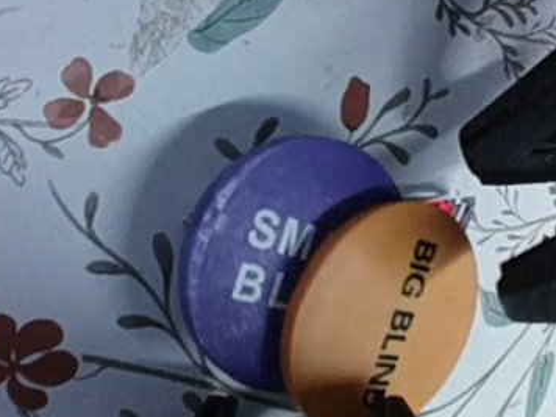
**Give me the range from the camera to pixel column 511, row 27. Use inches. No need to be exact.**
5 inches

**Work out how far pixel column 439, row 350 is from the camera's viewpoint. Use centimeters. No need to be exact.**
11 centimeters

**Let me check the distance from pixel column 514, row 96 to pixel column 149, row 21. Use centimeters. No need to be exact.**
7 centimeters

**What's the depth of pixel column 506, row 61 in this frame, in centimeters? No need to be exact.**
13 centimeters

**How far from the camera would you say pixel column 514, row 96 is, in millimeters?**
96 millimeters

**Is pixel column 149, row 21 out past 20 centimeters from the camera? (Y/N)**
N

